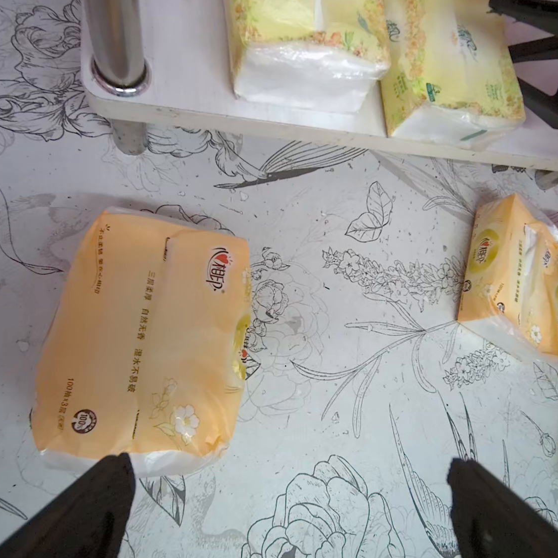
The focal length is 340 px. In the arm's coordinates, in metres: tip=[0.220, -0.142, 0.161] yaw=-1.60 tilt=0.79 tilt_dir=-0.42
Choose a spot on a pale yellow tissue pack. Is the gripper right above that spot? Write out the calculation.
Pale yellow tissue pack: at (142, 368)
Spot straight below the gripper: (224, 426)
Offset right in the image ≈ -0.046 m
Offset up in the image ≈ 0.031 m
Image right, in the arm's axes = (cos(yaw), sin(yaw)) = (cos(-1.60), sin(-1.60)) = (-0.029, -1.000)
Image up, in the arm's axes = (-sin(yaw), cos(yaw)) = (1.000, -0.029)
Move = offset right × image right + offset up × image up = -0.046 × (-0.029, -1.000) + 0.031 × (1.000, -0.029) = (0.032, 0.045) m
Goal = tip + move = (0.220, -0.142) + (0.032, 0.045) = (0.252, -0.097) m
Length of the move = √(0.032² + 0.045²) = 0.055 m
Lined up (within 0.02 m)? 0.055 ≥ 0.02, so no
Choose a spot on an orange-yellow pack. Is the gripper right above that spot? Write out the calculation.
Orange-yellow pack: at (516, 269)
Spot straight below the gripper: (224, 426)
Offset right in the image ≈ 0.267 m
Offset up in the image ≈ 0.117 m
Image right, in the arm's axes = (cos(yaw), sin(yaw)) = (cos(-1.60), sin(-1.60)) = (-0.029, -1.000)
Image up, in the arm's axes = (-sin(yaw), cos(yaw)) = (1.000, -0.029)
Move = offset right × image right + offset up × image up = 0.267 × (-0.029, -1.000) + 0.117 × (1.000, -0.029) = (0.109, -0.270) m
Goal = tip + move = (0.220, -0.142) + (0.109, -0.270) = (0.329, -0.412) m
Length of the move = √(0.109² + (-0.270)²) = 0.291 m
Lined up (within 0.02 m)? 0.291 ≥ 0.02, so no
